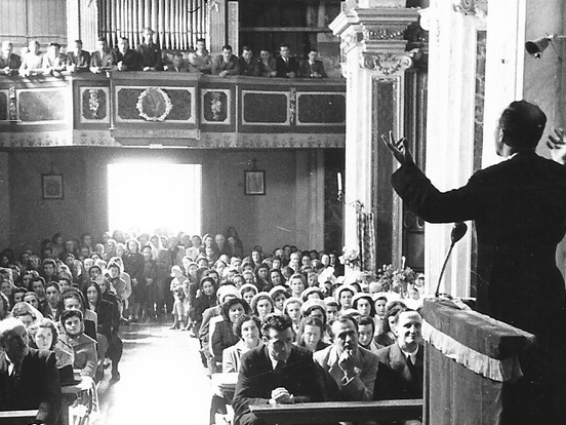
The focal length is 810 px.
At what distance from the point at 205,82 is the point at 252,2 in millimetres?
3960

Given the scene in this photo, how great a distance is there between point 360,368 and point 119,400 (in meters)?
3.87

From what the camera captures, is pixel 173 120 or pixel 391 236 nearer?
pixel 391 236

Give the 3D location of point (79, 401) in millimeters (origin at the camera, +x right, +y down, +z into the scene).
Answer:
(-1790, 1666, 7012)

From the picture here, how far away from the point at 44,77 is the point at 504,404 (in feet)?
43.9

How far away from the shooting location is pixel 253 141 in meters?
14.9

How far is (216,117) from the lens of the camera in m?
14.7

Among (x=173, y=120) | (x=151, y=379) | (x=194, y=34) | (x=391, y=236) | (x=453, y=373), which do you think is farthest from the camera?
(x=194, y=34)

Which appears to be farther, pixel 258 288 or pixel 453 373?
pixel 258 288

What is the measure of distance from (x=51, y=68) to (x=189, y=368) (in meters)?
6.79

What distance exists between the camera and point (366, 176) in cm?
1219

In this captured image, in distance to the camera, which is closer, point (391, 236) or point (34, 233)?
point (391, 236)

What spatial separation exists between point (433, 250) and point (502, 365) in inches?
230

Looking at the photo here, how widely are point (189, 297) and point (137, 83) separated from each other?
4042 mm

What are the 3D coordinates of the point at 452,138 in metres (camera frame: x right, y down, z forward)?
(1.61, -0.71, 7.77)

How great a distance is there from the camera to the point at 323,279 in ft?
37.1

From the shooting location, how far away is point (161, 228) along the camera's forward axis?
18.1 m

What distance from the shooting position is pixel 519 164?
2.80 metres

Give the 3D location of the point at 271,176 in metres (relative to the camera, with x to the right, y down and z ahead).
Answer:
(-0.27, -0.83, 18.28)

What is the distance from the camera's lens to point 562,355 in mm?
2737

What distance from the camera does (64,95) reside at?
47.0 ft

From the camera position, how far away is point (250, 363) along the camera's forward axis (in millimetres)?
5392

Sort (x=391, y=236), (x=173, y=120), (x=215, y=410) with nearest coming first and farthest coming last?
(x=215, y=410), (x=391, y=236), (x=173, y=120)
